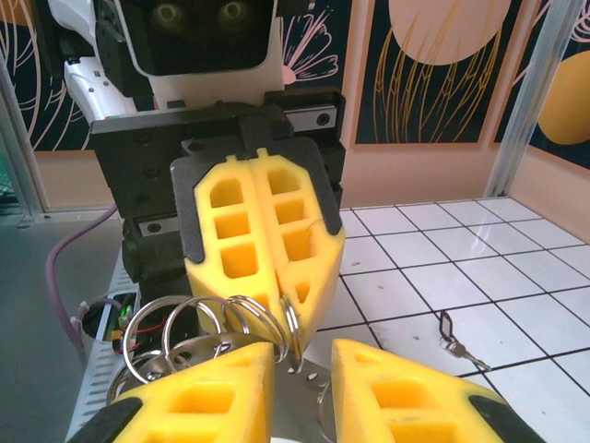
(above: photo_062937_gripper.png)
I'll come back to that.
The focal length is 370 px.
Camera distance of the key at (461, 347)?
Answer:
17.6 inches
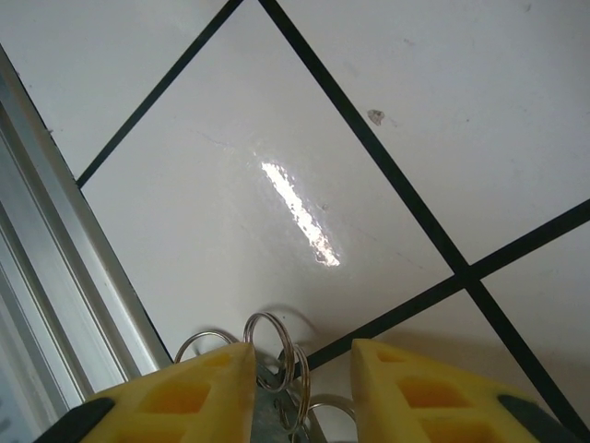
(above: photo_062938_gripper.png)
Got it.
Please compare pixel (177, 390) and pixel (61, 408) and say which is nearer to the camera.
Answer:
pixel (177, 390)
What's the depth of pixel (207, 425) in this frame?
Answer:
2.2 inches
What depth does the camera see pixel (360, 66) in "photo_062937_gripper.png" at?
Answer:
27.2 inches
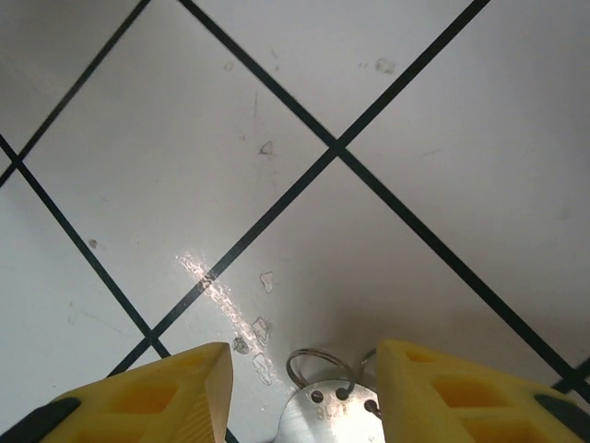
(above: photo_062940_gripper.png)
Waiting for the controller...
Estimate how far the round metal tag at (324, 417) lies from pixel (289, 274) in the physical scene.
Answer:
2.0 inches
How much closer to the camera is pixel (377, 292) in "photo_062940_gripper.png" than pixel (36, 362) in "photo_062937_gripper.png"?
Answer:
10.9 inches
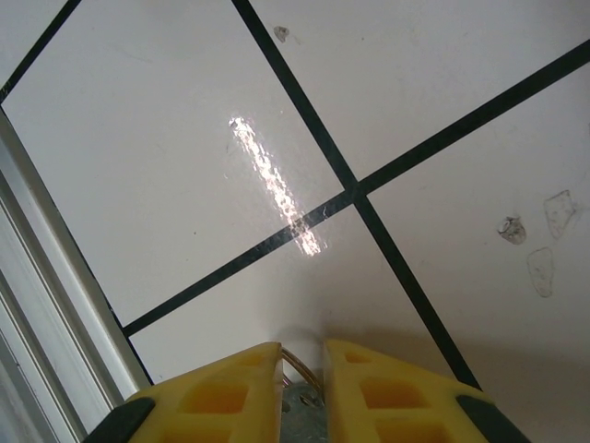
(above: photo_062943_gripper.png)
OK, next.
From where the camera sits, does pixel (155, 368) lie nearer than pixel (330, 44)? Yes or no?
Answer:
no
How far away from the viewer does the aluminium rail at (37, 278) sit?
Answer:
5.6 inches
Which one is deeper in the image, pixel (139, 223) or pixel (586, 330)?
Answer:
pixel (139, 223)
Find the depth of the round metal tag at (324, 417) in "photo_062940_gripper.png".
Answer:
4.8 inches
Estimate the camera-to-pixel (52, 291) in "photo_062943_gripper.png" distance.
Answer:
5.6 inches
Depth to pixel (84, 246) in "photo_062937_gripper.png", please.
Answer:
23.0 inches
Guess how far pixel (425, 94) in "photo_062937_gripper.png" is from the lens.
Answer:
29.6 inches
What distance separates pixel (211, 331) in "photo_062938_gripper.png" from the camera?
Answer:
4.7 inches
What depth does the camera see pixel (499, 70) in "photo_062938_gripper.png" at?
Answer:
3.2 inches
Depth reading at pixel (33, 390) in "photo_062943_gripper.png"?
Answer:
6.1 inches
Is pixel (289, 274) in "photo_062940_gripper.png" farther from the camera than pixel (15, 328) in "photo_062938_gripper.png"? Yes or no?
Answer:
no
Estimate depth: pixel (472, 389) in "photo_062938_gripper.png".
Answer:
2.6 inches
